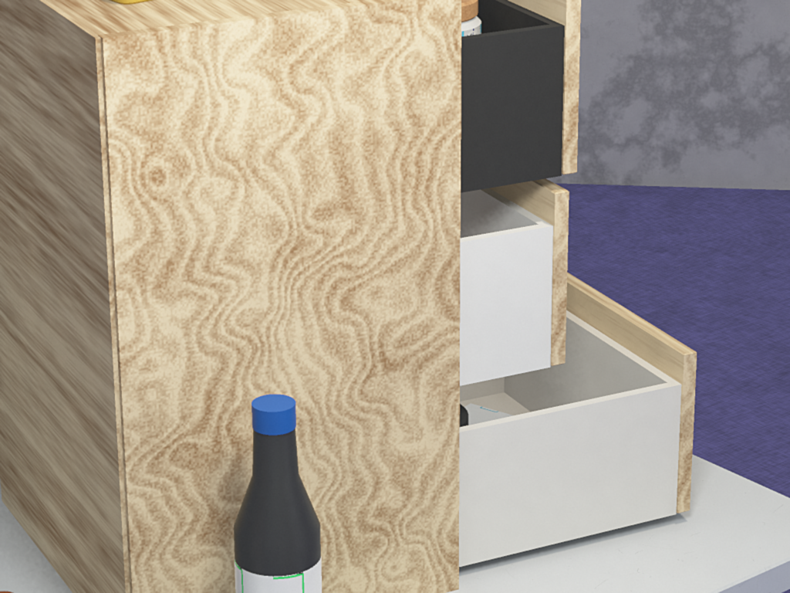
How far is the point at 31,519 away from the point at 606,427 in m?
0.470

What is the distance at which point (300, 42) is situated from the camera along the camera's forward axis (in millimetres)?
1590

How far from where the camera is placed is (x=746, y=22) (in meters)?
4.530

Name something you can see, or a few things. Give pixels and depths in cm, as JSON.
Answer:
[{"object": "bottle", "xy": [276, 509], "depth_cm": 157.6}]

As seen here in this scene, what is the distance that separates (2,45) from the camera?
1725mm

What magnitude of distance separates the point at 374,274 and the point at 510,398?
0.468 m

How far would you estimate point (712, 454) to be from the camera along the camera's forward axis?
3.493m

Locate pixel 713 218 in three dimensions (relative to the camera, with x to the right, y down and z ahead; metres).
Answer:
(0.615, -0.151, 4.489)

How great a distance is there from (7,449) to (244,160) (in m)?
0.437

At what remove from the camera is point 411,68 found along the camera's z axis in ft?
5.368

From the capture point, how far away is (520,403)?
2.104m

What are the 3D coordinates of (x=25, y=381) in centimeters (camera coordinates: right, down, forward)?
(-29.0, 6.6, 182.4)

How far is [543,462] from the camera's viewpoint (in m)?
1.824

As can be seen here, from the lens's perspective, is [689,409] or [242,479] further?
[689,409]

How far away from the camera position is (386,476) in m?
1.740

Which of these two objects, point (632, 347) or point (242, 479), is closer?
point (242, 479)

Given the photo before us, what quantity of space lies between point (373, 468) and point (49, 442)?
0.845ft

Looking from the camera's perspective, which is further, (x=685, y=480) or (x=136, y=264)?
(x=685, y=480)
